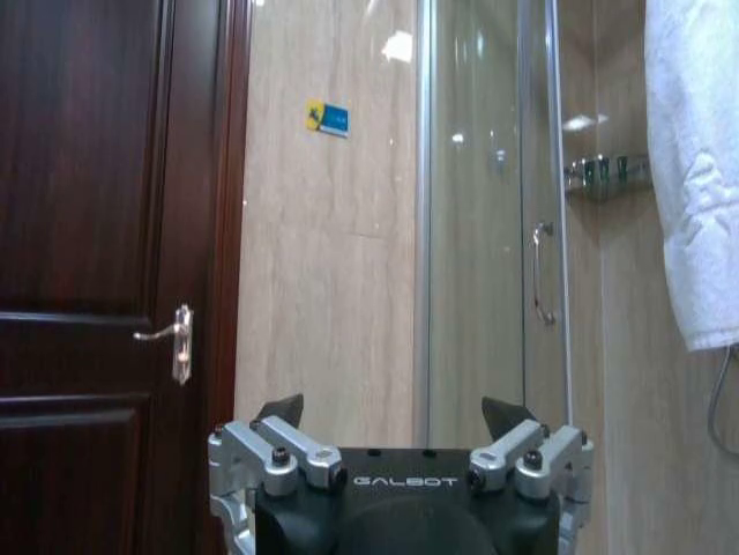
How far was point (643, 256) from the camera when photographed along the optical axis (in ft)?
4.45

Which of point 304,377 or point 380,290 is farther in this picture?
point 380,290

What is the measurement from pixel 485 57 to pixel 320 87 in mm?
449

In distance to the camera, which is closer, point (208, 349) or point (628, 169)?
point (208, 349)

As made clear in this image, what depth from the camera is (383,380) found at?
105.0cm

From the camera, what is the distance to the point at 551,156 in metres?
0.78

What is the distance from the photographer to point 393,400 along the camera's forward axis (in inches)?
41.65

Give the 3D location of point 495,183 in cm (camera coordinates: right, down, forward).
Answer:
(27.8, -16.7, 90.2)

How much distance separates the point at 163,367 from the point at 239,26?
2.171 feet

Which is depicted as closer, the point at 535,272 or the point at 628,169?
the point at 535,272

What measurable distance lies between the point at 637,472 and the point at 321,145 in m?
1.33

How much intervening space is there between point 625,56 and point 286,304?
57.46 inches

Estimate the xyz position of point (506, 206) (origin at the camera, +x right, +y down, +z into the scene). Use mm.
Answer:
(286, -119, 854)

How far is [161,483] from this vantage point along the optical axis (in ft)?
2.94

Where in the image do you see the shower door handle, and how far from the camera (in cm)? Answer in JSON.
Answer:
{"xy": [536, 272], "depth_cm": 75.7}

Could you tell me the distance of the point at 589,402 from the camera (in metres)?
1.39

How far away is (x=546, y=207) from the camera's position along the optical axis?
777 millimetres

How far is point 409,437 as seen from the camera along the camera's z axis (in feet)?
3.50
